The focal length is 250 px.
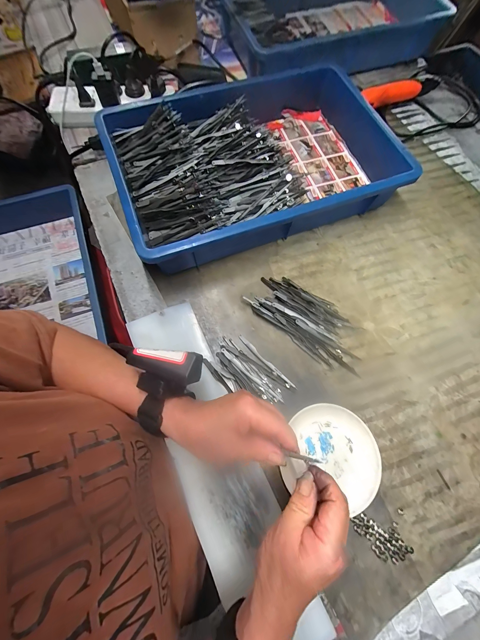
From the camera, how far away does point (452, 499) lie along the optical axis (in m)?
0.305

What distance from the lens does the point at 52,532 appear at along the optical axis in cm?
15.3

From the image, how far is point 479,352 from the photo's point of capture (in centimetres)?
36.5

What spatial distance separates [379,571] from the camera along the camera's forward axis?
27.7 centimetres

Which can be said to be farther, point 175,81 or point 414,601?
point 175,81

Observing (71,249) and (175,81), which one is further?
(71,249)

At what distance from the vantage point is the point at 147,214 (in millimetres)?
358

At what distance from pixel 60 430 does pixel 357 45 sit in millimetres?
816

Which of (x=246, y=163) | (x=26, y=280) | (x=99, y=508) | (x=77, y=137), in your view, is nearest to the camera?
(x=99, y=508)

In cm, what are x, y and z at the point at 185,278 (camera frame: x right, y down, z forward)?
(-8.5, -6.5, 39.2)

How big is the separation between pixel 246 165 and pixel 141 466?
16.46 inches

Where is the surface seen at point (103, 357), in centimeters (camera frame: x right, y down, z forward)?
(-14.6, 4.0, 26.9)

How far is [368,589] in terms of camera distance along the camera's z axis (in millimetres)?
274

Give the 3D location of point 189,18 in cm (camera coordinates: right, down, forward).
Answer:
(-9.8, -59.0, 49.2)

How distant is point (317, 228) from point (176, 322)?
0.916ft

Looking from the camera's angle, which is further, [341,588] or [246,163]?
[246,163]

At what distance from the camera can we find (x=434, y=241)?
0.430m

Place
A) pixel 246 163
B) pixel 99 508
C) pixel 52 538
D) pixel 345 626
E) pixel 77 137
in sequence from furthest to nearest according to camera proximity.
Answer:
pixel 77 137 → pixel 246 163 → pixel 345 626 → pixel 99 508 → pixel 52 538

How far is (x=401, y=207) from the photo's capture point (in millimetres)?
454

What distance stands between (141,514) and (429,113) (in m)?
0.830

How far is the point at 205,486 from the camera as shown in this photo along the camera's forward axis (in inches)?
11.38

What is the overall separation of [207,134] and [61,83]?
0.310 meters

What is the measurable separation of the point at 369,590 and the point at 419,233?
502 mm
